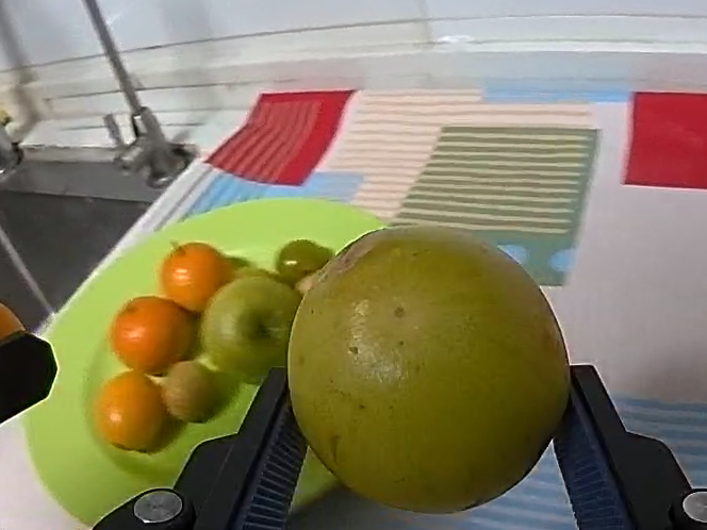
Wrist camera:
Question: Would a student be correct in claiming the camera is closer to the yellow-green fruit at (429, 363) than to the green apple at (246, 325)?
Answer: yes

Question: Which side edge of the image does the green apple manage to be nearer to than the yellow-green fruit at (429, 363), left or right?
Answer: left

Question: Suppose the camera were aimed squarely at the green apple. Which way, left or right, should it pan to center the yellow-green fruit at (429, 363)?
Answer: right

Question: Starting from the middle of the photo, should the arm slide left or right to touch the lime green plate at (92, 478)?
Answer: left

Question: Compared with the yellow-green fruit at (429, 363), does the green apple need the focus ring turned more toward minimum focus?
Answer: no

